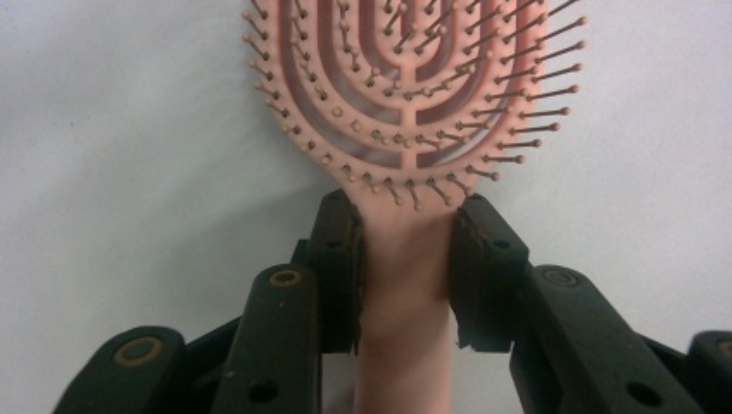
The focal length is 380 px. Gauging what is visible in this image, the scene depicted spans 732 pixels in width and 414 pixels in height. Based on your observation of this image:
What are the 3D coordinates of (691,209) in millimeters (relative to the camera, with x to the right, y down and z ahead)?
(96, 1, 110)

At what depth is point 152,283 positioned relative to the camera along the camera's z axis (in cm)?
10.6

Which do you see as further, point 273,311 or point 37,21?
point 37,21

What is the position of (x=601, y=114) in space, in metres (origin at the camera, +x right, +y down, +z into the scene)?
(0.065, -0.026, 0.103)

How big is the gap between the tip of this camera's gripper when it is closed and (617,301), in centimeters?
7.1

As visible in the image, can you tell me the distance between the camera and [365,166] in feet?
0.261

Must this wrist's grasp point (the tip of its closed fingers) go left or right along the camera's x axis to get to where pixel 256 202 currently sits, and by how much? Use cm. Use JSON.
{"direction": "left", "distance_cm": 4.0}

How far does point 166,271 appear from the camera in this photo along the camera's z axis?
10.6 centimetres

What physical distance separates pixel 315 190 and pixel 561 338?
6.9 centimetres

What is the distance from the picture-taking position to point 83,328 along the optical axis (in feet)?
0.353

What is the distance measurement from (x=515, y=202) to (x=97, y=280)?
0.120 meters

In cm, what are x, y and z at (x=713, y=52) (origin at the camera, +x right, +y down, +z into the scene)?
(9.4, -4.2, 10.1)

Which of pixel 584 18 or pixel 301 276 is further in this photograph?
pixel 584 18

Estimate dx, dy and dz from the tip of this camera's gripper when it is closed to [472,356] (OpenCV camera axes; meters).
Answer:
(0.023, 0.039, 0.002)

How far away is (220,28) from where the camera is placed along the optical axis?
9.4 centimetres

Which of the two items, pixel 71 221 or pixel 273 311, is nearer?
pixel 273 311

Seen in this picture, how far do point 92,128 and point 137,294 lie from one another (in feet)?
0.153

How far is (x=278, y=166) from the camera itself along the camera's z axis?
10.1 centimetres

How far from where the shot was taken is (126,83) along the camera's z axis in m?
0.095

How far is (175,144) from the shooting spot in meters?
0.099

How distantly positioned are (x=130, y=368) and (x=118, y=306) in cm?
6.3

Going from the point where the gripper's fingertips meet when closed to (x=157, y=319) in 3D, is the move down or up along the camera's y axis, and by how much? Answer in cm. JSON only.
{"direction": "down", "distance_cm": 2.5}

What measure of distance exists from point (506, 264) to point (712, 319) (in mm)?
100

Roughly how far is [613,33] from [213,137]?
0.361 feet

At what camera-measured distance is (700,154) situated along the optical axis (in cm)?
10.7
